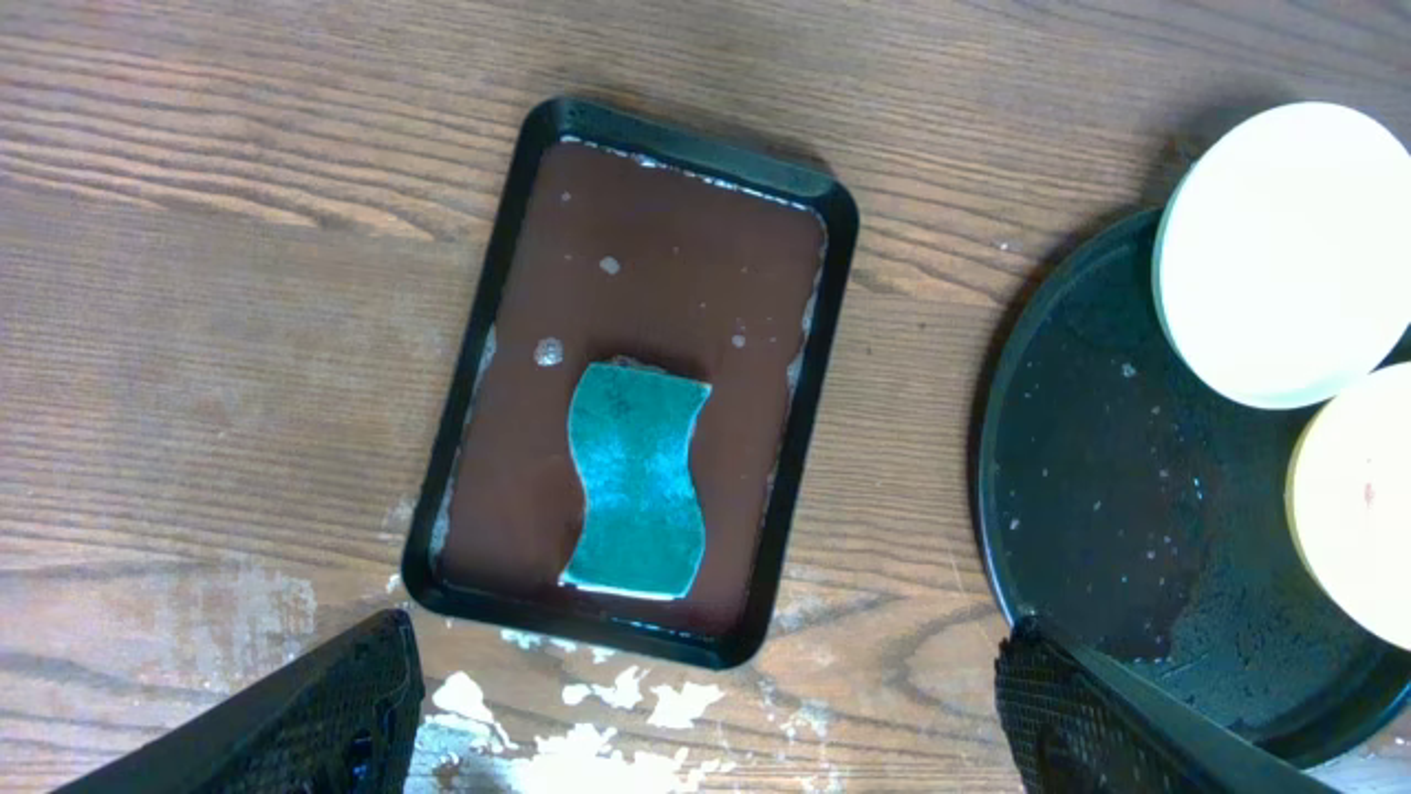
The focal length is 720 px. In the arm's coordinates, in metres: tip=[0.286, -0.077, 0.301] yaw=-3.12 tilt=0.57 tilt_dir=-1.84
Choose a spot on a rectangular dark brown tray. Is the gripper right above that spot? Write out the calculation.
Rectangular dark brown tray: at (569, 120)
Where the gripper would land: (606, 509)
Error right in the picture ≈ -0.025 m
Error up in the picture ≈ 0.213 m
Picture right, in the arm's axes = (cos(yaw), sin(yaw)) = (cos(-3.12), sin(-3.12)) = (-1.000, -0.022)
Picture up, in the arm's axes = (-sin(yaw), cos(yaw)) = (0.022, -1.000)
Move = error right × picture right + error up × picture up = -0.025 × (-1.000, -0.022) + 0.213 × (0.022, -1.000) = (0.030, -0.212) m
New position = tip + move = (0.286, -0.077) + (0.030, -0.212) = (0.316, -0.289) m
Length of the move = √(0.030² + (-0.212)²) = 0.214 m
Lined up (within 0.02 m)? 0.214 ≥ 0.02, so no
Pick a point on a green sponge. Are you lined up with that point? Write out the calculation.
Green sponge: at (633, 409)
Where the gripper would land: (606, 509)
Error right in the picture ≈ 0.012 m
Error up in the picture ≈ 0.053 m
Picture right, in the arm's axes = (cos(yaw), sin(yaw)) = (cos(-3.12), sin(-3.12)) = (-1.000, -0.022)
Picture up, in the arm's axes = (-sin(yaw), cos(yaw)) = (0.022, -1.000)
Move = error right × picture right + error up × picture up = 0.012 × (-1.000, -0.022) + 0.053 × (0.022, -1.000) = (-0.011, -0.053) m
New position = tip + move = (0.286, -0.077) + (-0.011, -0.053) = (0.275, -0.130) m
Length of the move = √((-0.011)² + (-0.053)²) = 0.054 m
Lined up (within 0.02 m)? 0.054 ≥ 0.02, so no
